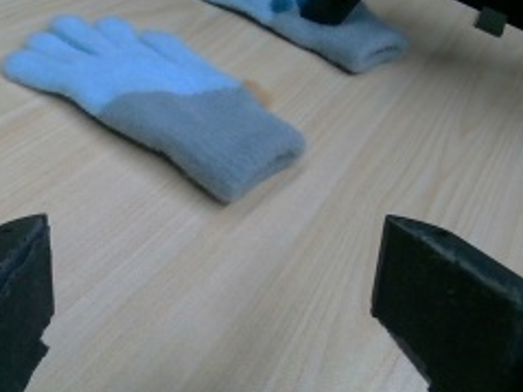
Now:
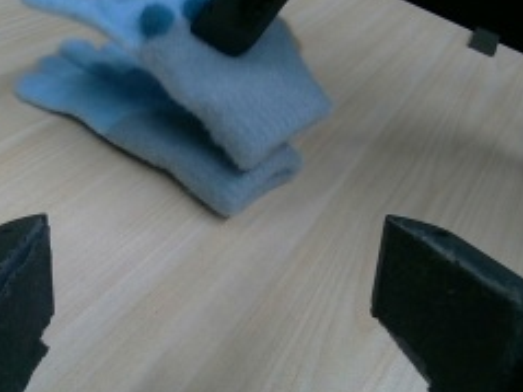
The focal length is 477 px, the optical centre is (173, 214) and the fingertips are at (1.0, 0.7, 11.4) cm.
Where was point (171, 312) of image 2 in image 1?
[169, 303]
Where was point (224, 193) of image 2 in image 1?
[224, 178]
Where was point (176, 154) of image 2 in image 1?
[173, 136]
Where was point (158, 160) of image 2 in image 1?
[154, 143]
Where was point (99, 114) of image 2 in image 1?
[92, 95]
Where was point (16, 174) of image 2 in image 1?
[3, 157]
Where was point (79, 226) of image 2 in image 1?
[71, 212]
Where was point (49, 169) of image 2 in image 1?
[38, 152]
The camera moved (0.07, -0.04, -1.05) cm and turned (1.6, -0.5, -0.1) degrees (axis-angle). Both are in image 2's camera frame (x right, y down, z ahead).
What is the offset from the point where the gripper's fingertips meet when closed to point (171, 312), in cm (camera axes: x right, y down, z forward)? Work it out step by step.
Same point in image 1: (169, 303)
Lens distortion: small
Without the rotation = (169, 303) rotated by (-1.6, 0.5, 0.1) degrees = (173, 317)
Disparity in y = 317 − 312 = 5 px, too small to triangulate
Depth ≈ 16.2 cm
Right of the camera = (x − centre x) × depth ÷ focal length = (171 − 173) × 16.2 ÷ 477 = -0.1 cm
Down from the camera = (y − centre y) × depth ÷ focal length = (312 − 214) × 16.2 ÷ 477 = 3.3 cm
From the fingertips = (right, down, depth) − fingertips = (-0.1, 3.3, 16.2) − (1.0, 0.7, 11.4) = (-1.1, 2.6, 4.8) cm
Between the fingers? no
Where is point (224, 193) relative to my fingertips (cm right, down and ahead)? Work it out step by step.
Same point in image 1: (224, 178)
Lens distortion: small
Without the rotation = (224, 178) rotated by (-1.6, 0.5, 0.1) degrees = (228, 191)
Disparity in x = 228 − 224 = 4 px, too small to triangulate
Depth ≈ 18.5 cm
Right of the camera = (x − centre x) × depth ÷ focal length = (224 − 173) × 18.5 ÷ 477 = 2.0 cm
Down from the camera = (y − centre y) × depth ÷ focal length = (193 − 214) × 18.5 ÷ 477 = -0.8 cm
From the fingertips = (right, down, depth) − fingertips = (2.0, -0.8, 18.5) − (1.0, 0.7, 11.4) = (1.0, -1.5, 7.1) cm
Between the fingers? no
